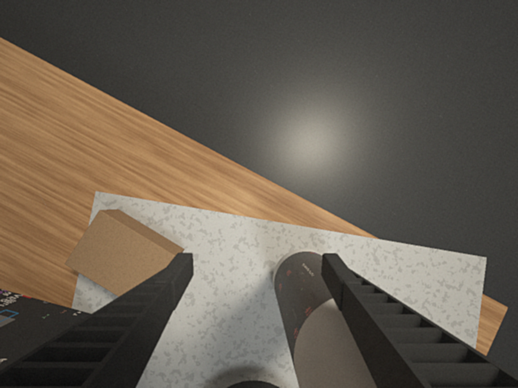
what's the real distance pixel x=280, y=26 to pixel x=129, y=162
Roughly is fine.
approximately 0.93 metres

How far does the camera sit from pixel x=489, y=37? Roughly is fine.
approximately 0.91 metres

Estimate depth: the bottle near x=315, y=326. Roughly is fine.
approximately 0.11 metres

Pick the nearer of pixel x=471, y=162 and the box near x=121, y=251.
the box near x=121, y=251

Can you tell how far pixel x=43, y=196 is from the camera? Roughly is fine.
approximately 0.24 metres

